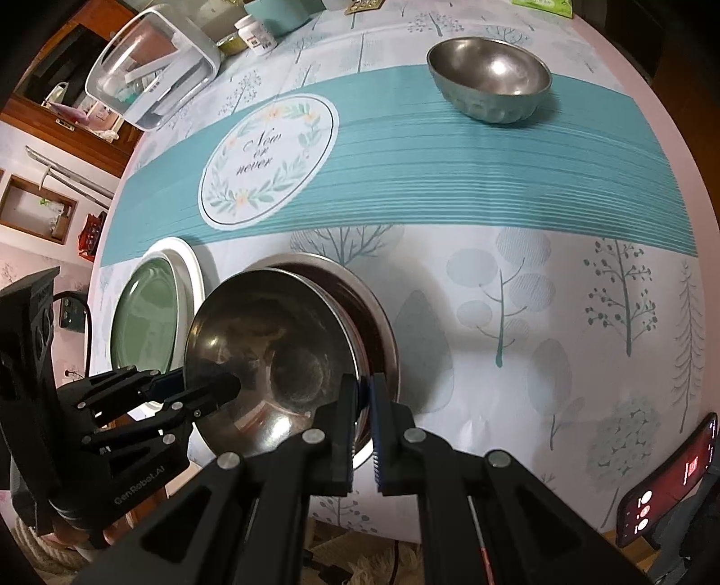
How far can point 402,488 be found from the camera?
0.210ft

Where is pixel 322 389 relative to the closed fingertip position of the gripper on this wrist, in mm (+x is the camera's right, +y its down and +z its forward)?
(-23, 10, 23)

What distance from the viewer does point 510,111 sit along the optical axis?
0.500ft

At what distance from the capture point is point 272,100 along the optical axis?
29.0cm

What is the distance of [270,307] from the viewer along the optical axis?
0.517ft

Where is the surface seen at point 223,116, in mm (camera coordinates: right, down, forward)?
(-223, -315, 324)

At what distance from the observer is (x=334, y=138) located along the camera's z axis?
0.24m

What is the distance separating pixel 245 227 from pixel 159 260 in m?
0.12

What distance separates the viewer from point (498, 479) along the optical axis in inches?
2.17

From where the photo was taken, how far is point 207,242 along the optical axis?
0.900ft

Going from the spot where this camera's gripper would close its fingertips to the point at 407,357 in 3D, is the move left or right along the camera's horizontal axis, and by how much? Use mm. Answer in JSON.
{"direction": "right", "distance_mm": 31}

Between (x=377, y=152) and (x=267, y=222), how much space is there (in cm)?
12.5

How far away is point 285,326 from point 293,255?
0.145ft

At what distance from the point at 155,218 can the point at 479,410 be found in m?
0.49

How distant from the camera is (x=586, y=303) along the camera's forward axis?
0.503 ft

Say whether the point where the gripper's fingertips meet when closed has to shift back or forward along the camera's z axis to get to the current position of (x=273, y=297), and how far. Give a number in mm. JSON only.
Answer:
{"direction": "forward", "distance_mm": 23}

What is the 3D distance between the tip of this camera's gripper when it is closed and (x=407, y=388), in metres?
0.07

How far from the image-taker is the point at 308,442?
7.3 centimetres

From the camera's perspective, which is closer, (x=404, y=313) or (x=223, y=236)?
(x=404, y=313)

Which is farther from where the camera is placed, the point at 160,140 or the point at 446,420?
the point at 160,140

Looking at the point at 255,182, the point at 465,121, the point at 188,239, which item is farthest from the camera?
the point at 188,239

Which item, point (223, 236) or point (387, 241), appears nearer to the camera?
point (387, 241)

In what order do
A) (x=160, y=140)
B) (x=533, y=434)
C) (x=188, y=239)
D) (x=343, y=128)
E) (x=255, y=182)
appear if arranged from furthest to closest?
(x=160, y=140) → (x=188, y=239) → (x=255, y=182) → (x=343, y=128) → (x=533, y=434)

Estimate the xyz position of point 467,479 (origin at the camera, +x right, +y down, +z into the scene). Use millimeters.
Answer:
(30, 47, 62)

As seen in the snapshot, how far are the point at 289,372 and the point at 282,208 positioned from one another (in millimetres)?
161

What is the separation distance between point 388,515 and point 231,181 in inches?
15.01

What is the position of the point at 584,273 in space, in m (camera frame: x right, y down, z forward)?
(0.168, -0.027, 0.156)
